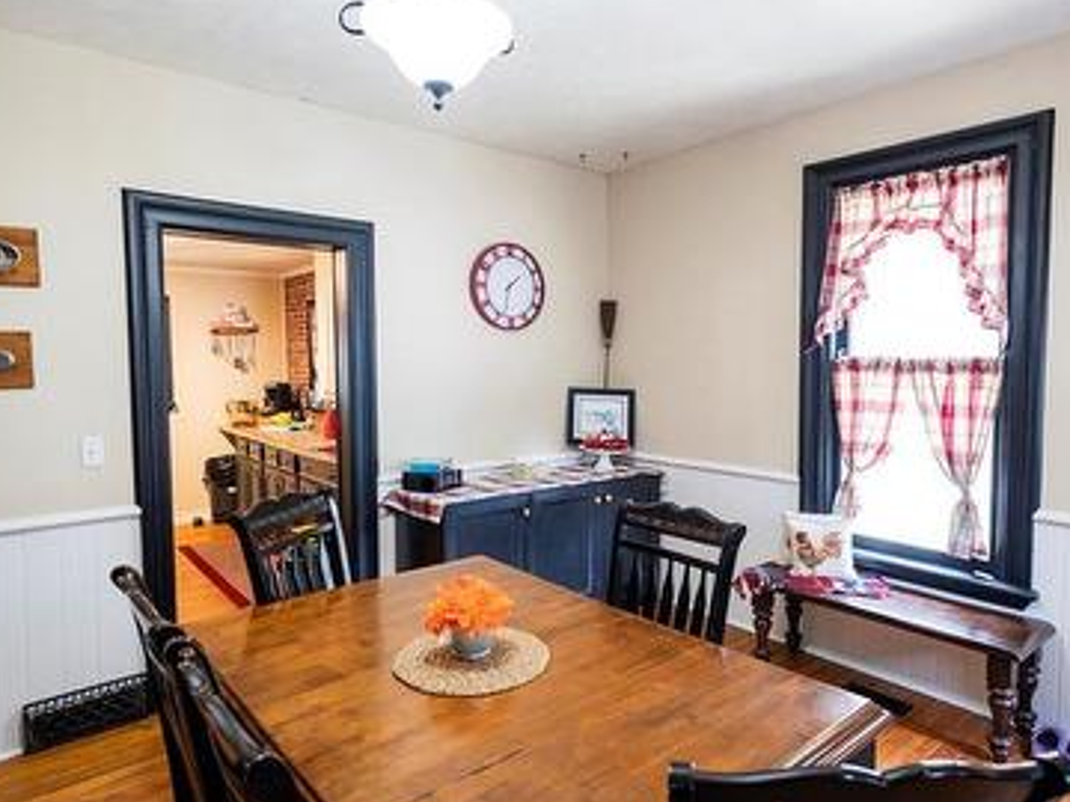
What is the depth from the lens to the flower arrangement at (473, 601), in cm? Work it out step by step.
Edge pixels: (425, 606), (513, 606)
Physical span across the view ≈ 19.1 cm
Span in pixels = 513 − 425 = 88 px
Focal length ≈ 670 px
Distance = focal length × physical span / span in pixels = 670 × 19.1 / 88 = 145.4 cm
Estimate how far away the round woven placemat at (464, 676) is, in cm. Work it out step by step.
Edge pixels: (391, 671), (550, 657)
Physical span across the view ≈ 35.4 cm
Span in pixels = √((550 − 391)² + (671 − 657)²) = 160 px
Distance = focal length × physical span / span in pixels = 670 × 35.4 / 160 = 148.2 cm
